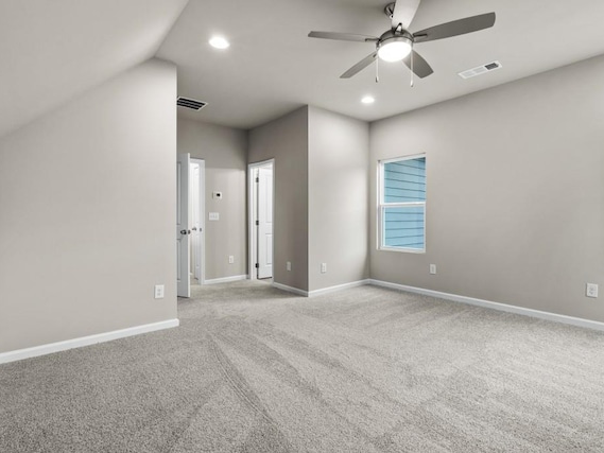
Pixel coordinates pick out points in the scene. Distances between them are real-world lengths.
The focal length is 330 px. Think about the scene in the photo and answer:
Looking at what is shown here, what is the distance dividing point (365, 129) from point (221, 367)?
13.7 feet

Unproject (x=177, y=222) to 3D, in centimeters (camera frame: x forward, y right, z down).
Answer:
(451, -164, -6)

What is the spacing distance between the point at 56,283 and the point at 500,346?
12.1 feet

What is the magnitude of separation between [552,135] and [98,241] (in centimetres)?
449

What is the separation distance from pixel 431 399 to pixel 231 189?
15.0 feet

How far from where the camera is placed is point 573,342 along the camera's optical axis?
9.23ft

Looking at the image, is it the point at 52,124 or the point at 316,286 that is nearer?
the point at 52,124

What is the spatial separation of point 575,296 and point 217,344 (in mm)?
3500

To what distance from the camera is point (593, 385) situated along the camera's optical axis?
2090 mm

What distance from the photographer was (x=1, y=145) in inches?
99.8

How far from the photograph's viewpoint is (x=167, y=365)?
248 centimetres

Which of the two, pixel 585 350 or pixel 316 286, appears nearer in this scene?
pixel 585 350

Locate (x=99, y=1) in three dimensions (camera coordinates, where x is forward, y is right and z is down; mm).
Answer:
(1573, -927, -1033)

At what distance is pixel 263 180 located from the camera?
6.12 meters

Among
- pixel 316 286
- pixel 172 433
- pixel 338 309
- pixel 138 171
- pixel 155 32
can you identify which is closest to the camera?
pixel 172 433

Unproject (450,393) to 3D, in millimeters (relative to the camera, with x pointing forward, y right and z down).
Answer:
(2035, 926, 1036)

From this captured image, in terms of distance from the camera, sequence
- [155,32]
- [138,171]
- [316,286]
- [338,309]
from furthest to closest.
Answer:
[316,286]
[338,309]
[138,171]
[155,32]

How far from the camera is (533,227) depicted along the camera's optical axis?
353 centimetres

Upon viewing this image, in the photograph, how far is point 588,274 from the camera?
124 inches

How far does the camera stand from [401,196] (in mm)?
5058

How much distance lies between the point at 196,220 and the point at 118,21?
160 inches

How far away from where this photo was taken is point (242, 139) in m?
5.83

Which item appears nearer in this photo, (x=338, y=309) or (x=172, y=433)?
(x=172, y=433)
